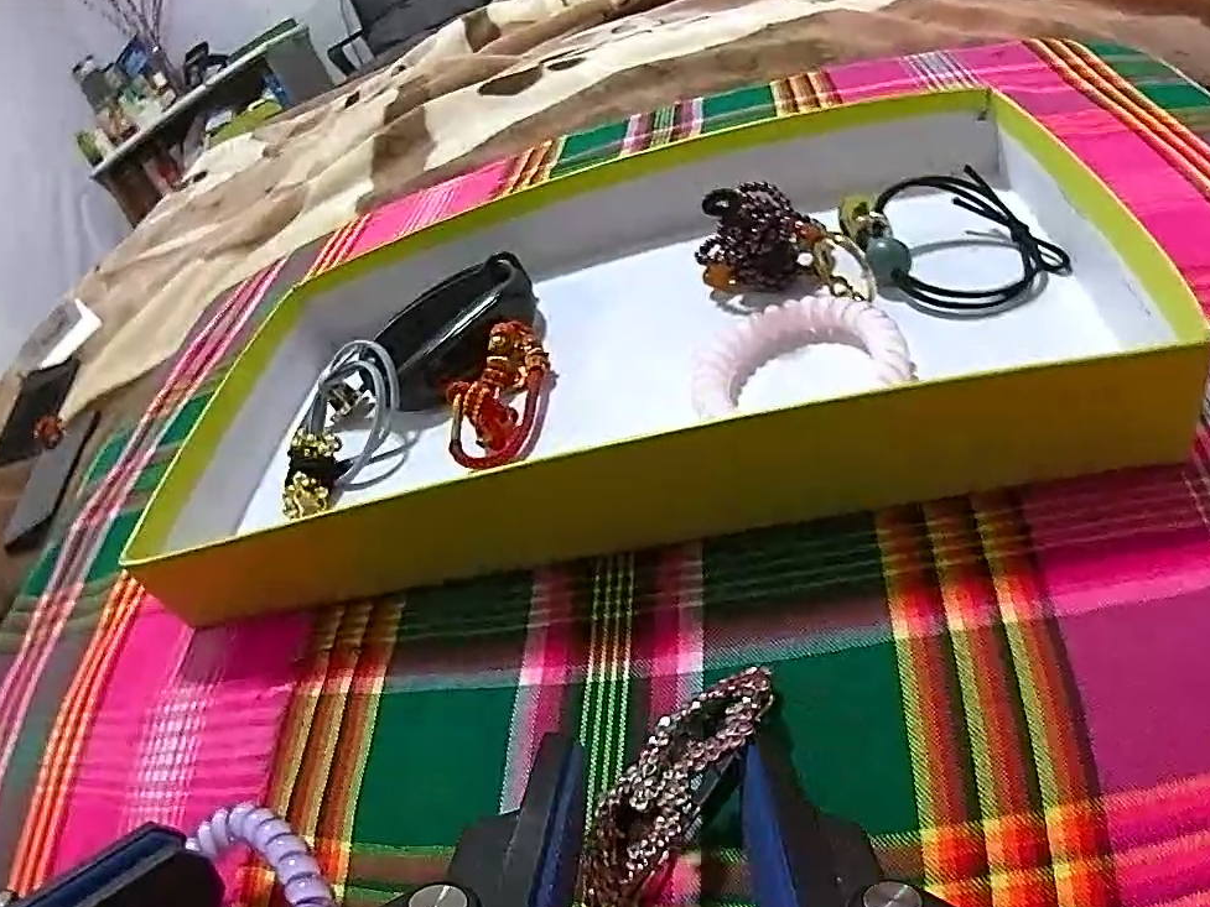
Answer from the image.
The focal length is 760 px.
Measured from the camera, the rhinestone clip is 12.2 centimeters away.
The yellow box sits 15.2 centimeters from the camera.
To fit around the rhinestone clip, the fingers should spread 1.7 centimeters.
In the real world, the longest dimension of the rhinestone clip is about 5.2 centimeters.
